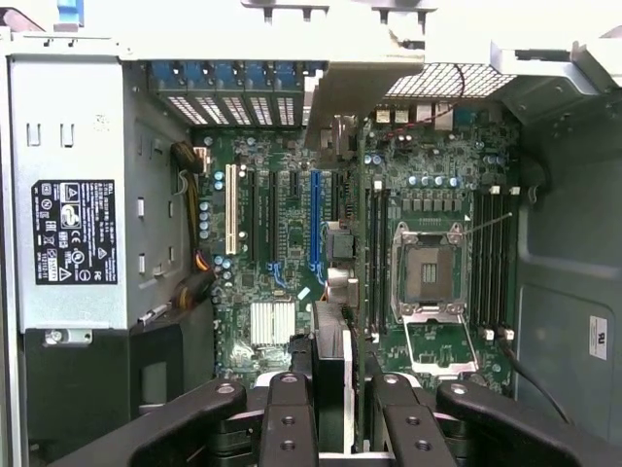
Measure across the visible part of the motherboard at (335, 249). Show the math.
Physical size ≈ 31.3 cm
Endpoints: (202, 249), (512, 249)
Size in pixels = 512 − 202 = 310 px
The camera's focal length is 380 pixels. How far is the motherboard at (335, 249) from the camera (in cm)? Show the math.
Depth = focal length × physical size / size in pixels = 380 × 31.3 / 310 = 38.4 cm
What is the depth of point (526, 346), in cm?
37.7
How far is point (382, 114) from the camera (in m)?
0.363
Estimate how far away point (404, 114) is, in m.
0.363
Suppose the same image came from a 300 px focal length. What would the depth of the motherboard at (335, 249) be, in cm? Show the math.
Depth = focal length × physical size / size in pixels = 300 × 31.3 / 310 = 30.3 cm
